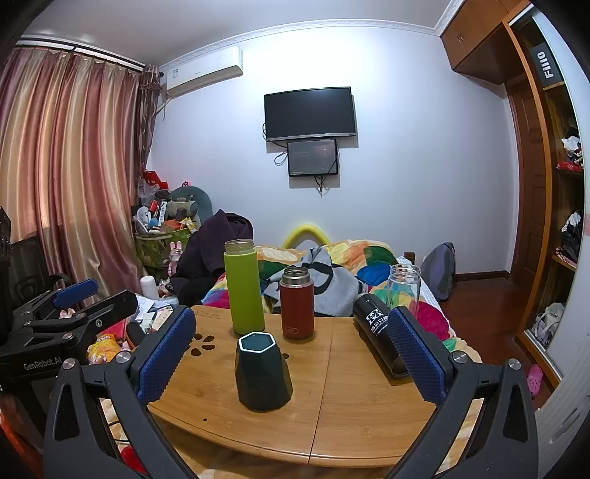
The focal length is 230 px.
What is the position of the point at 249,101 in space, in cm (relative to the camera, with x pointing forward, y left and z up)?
(174.0, 36.7, 129.1)

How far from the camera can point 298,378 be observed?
0.953 feet

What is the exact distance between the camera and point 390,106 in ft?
4.96

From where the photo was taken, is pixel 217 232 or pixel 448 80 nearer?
pixel 217 232

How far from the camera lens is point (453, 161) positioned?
1.50 m

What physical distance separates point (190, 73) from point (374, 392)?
2570mm

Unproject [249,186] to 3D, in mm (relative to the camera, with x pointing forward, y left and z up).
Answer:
(1950, 356, 507)

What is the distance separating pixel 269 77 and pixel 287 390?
7.208ft

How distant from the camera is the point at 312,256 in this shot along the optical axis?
2.733 feet

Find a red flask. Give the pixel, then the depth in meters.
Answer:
[296,303], 0.382 meters

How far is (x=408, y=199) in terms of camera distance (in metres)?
1.69

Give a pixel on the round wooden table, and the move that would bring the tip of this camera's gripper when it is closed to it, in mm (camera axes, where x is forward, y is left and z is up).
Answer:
(354, 398), offset (113, -84, -167)

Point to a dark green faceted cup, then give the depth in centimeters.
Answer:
(263, 372), 22.7 centimeters

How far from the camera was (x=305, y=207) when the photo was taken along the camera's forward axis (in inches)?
74.82

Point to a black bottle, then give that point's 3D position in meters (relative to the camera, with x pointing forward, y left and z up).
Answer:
[380,332], at (0.314, -0.140, -0.135)

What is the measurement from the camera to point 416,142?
1.54 m

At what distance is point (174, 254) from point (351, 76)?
6.362 ft

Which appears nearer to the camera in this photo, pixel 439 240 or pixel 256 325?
pixel 256 325

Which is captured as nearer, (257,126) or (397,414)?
(397,414)

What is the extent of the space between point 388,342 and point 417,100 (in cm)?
203.1

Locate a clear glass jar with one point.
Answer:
[404, 289]

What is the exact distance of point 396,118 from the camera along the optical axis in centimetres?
153.0

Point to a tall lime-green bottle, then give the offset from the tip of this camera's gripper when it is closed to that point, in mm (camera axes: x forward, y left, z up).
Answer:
(243, 287), offset (272, 84, -42)
